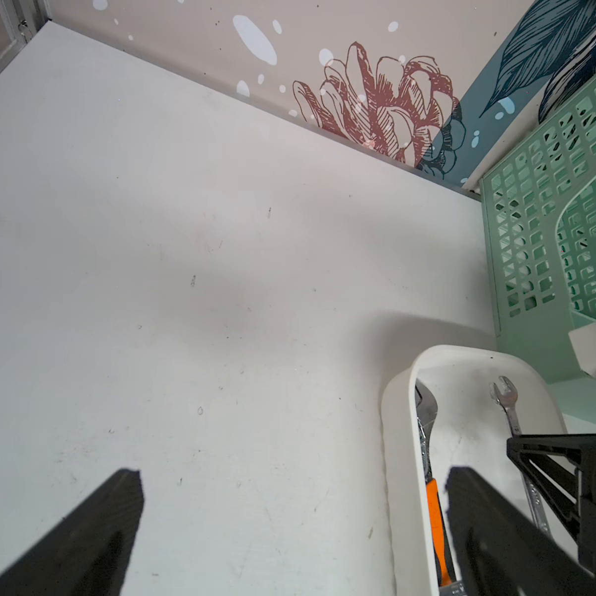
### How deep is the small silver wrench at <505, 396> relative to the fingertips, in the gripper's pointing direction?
19.0cm

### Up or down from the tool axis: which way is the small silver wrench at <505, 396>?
down

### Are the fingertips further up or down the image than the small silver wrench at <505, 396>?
down

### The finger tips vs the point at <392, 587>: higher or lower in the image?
higher

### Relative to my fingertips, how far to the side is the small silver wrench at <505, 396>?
right 20.8cm

